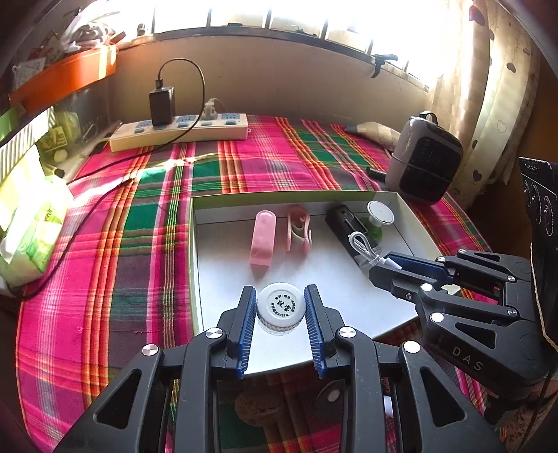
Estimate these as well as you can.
At what distance from the camera does the white-capped jar at column 281, row 307 appear, in cm? Roughly is fine. Tell me briefly. -> About 11 cm.
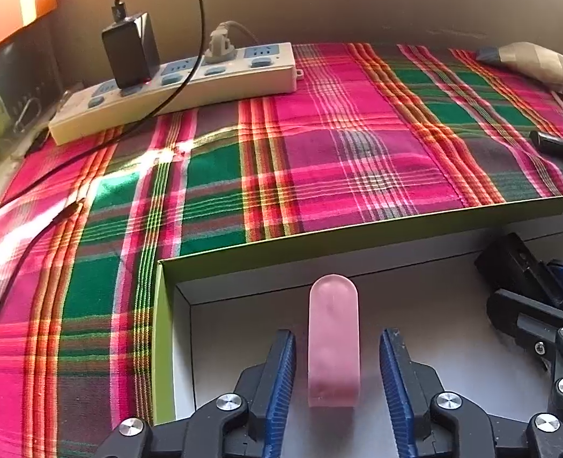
At what distance from the camera does the small black cylinder at column 551, row 141 appear, in cm? Roughly is fine. Tell me briefly. -> About 20 cm.
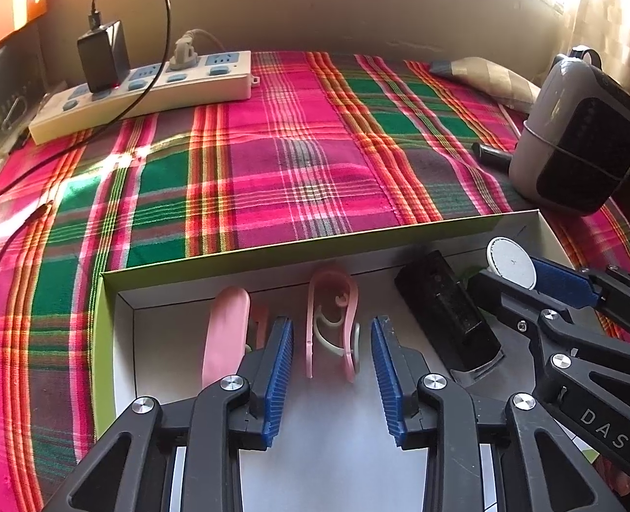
At what distance from the camera does the spot at pixel column 413, row 391 appear, in cm? Roughly is fine. Tell me briefly. -> About 7 cm.
